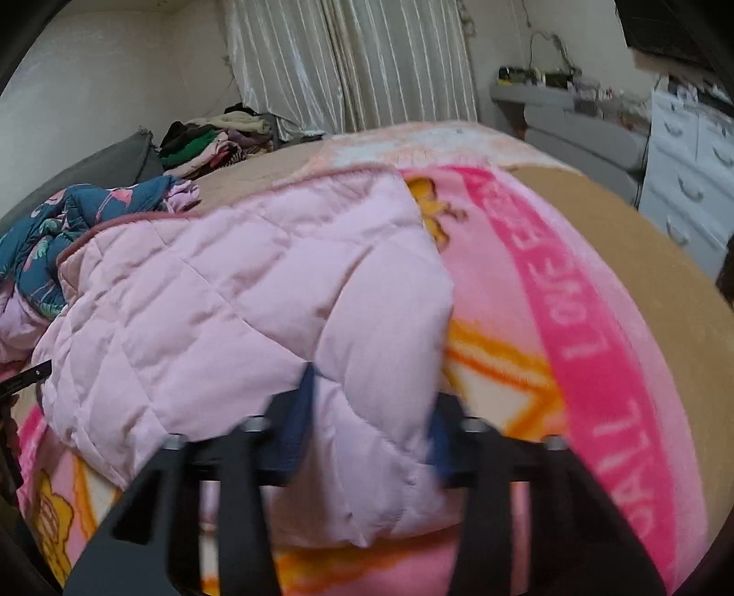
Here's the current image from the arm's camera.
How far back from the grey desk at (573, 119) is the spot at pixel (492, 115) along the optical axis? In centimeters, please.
103.6 cm
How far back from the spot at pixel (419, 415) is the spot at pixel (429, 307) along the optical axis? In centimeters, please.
2.4 cm
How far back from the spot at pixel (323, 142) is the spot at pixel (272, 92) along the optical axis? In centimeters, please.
68.0 cm
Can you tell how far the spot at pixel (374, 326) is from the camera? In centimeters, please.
12.1 cm
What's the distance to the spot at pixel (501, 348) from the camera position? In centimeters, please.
19.0 cm
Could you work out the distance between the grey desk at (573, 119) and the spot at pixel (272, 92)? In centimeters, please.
238.9 cm
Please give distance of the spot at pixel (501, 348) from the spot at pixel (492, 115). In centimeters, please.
275.2 cm
